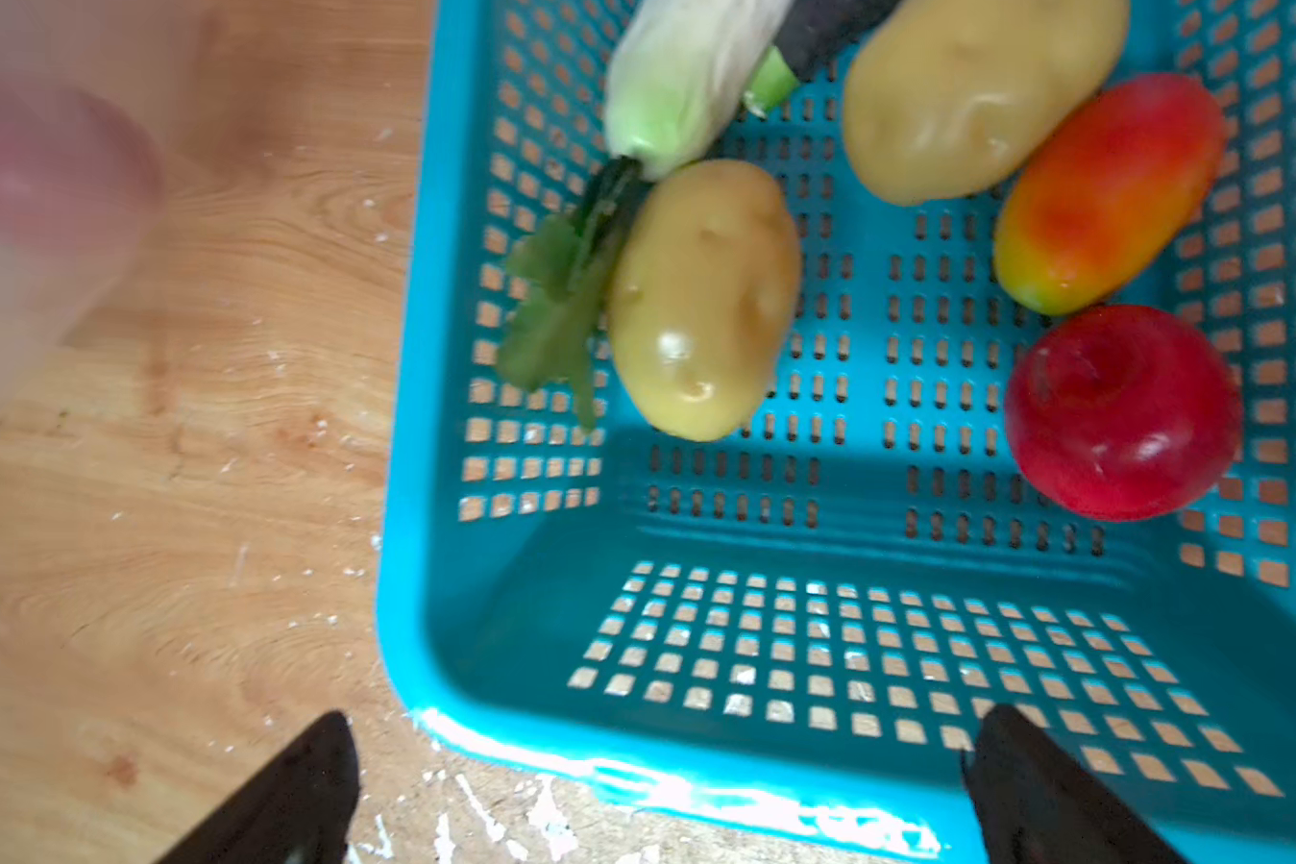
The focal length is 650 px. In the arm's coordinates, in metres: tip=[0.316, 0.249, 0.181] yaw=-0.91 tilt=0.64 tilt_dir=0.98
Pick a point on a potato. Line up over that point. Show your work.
Potato: at (706, 277)
Going straight down, the gripper lands at: (753, 576)
Error right in the picture ≈ -0.010 m
Error up in the picture ≈ 0.095 m
Picture right, in the arm's axes = (cos(yaw), sin(yaw)) = (cos(-0.91), sin(-0.91)) = (0.614, -0.790)
Picture up, in the arm's axes = (-sin(yaw), cos(yaw)) = (0.790, 0.614)
Move = error right × picture right + error up × picture up = -0.010 × (0.614, -0.790) + 0.095 × (0.790, 0.614) = (0.069, 0.066) m
New position = tip + move = (0.316, 0.249) + (0.069, 0.066) = (0.385, 0.315) m
Distance to move = √(0.069² + 0.066²) = 0.095 m
Lined up before the move (within 0.02 m)? 0.095 ≥ 0.02, so no
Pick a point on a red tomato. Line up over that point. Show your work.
Red tomato: at (1123, 401)
Going straight down, the gripper lands at: (753, 576)
Error right in the picture ≈ 0.108 m
Error up in the picture ≈ 0.054 m
Picture right, in the arm's axes = (cos(yaw), sin(yaw)) = (cos(-0.91), sin(-0.91)) = (0.614, -0.790)
Picture up, in the arm's axes = (-sin(yaw), cos(yaw)) = (0.790, 0.614)
Move = error right × picture right + error up × picture up = 0.108 × (0.614, -0.790) + 0.054 × (0.790, 0.614) = (0.109, -0.052) m
New position = tip + move = (0.316, 0.249) + (0.109, -0.052) = (0.425, 0.197) m
Distance to move = √(0.109² + (-0.052)²) = 0.121 m
Lined up before the move (within 0.02 m)? 0.121 ≥ 0.02, so no
